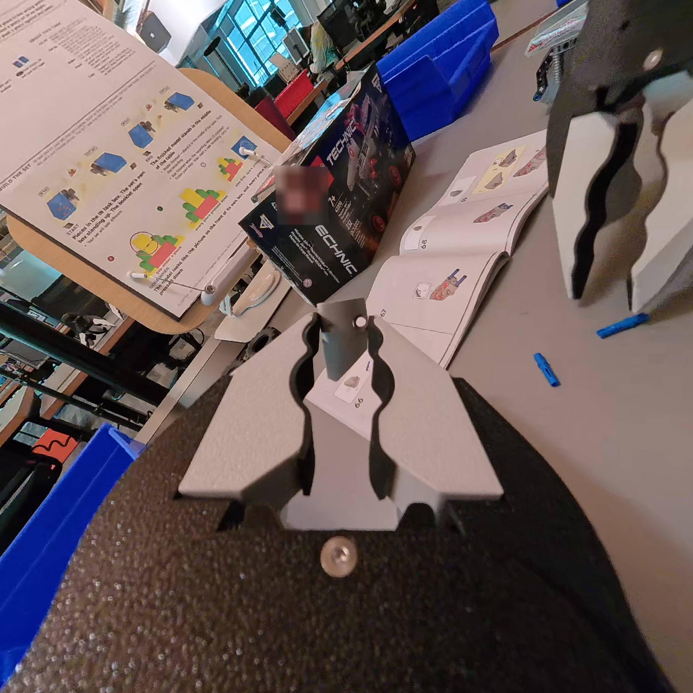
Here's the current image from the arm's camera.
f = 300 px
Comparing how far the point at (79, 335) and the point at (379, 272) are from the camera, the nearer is the point at (379, 272).
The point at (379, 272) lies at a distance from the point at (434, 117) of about 35.4 cm.
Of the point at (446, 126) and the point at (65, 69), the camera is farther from the point at (446, 126).
